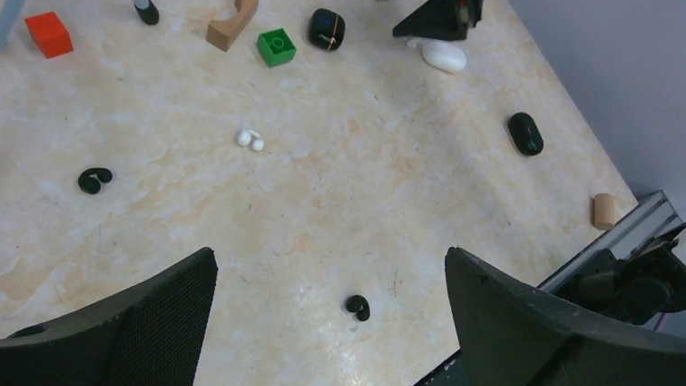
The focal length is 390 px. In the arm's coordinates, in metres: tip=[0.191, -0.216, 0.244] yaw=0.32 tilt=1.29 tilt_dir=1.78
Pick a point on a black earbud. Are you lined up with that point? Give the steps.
Black earbud: pixel (91, 184)
Going straight down, the gripper lands at: (236, 322)
Offset right in the picture ≈ -0.135 m
Offset up in the picture ≈ 0.105 m
Picture right, in the arm's axes = (cos(yaw), sin(yaw)) = (cos(0.32), sin(0.32)) = (0.949, 0.315)
Picture up, in the arm's axes = (-sin(yaw), cos(yaw)) = (-0.315, 0.949)
Move = offset right · picture right + offset up · picture up = -0.135 · (0.949, 0.315) + 0.105 · (-0.315, 0.949) = (-0.161, 0.057) m
New position = tip + move = (0.191, -0.216) + (-0.161, 0.057) = (0.030, -0.159) m
Length of the move = √((-0.161)² + 0.057²) = 0.171 m
Lined up (within 0.02 m)? 0.171 ≥ 0.02, so no
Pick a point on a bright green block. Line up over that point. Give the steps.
Bright green block: pixel (275, 44)
Going straight down, the gripper lands at: (236, 322)
Offset right in the picture ≈ 0.010 m
Offset up in the picture ≈ 0.302 m
Picture right, in the arm's axes = (cos(yaw), sin(yaw)) = (cos(0.32), sin(0.32)) = (0.949, 0.315)
Picture up, in the arm's axes = (-sin(yaw), cos(yaw)) = (-0.315, 0.949)
Move = offset right · picture right + offset up · picture up = 0.010 · (0.949, 0.315) + 0.302 · (-0.315, 0.949) = (-0.086, 0.290) m
New position = tip + move = (0.191, -0.216) + (-0.086, 0.290) = (0.105, 0.074) m
Length of the move = √((-0.086)² + 0.290²) = 0.302 m
Lined up before the move (within 0.02 m)? 0.302 ≥ 0.02, so no
